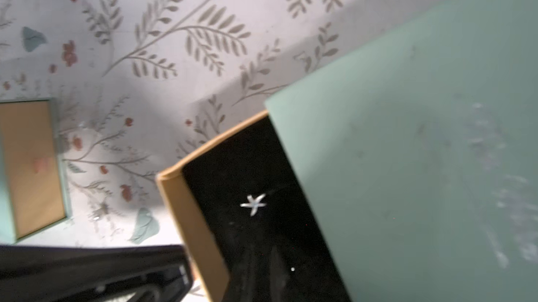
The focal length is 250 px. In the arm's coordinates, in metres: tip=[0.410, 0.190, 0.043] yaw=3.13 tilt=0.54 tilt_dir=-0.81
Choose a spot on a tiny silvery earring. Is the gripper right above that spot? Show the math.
Tiny silvery earring: pixel (254, 203)
Spot straight below the gripper: (285, 232)
Offset right in the image ≈ -0.016 m
Offset up in the image ≈ 0.011 m
Image right, in the arm's axes = (cos(yaw), sin(yaw)) = (cos(3.13), sin(3.13)) = (-1.000, 0.012)
Image up, in the arm's axes = (-sin(yaw), cos(yaw)) = (-0.012, -1.000)
Move = offset right × image right + offset up × image up = -0.016 × (-1.000, 0.012) + 0.011 × (-0.012, -1.000) = (0.016, -0.011) m
Goal = tip + move = (0.410, 0.190) + (0.016, -0.011) = (0.426, 0.179) m
Length of the move = √(0.016² + (-0.011)²) = 0.019 m
Lined up (within 0.02 m)? 0.019 < 0.02, so yes
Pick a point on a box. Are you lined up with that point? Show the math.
Box: pixel (9, 199)
Spot straight below the gripper: (285, 232)
Offset right in the image ≈ -0.184 m
Offset up in the image ≈ -0.006 m (as if seen from straight overhead; perspective puts the point's pixel above the landing spot)
Image right, in the arm's axes = (cos(yaw), sin(yaw)) = (cos(3.13), sin(3.13)) = (-1.000, 0.012)
Image up, in the arm's axes = (-sin(yaw), cos(yaw)) = (-0.012, -1.000)
Move = offset right × image right + offset up × image up = -0.184 × (-1.000, 0.012) + (-0.006) × (-0.012, -1.000) = (0.184, 0.004) m
Goal = tip + move = (0.410, 0.190) + (0.184, 0.004) = (0.594, 0.194) m
Length of the move = √(0.184² + 0.004²) = 0.184 m
Lined up (within 0.02 m)? 0.184 ≥ 0.02, so no
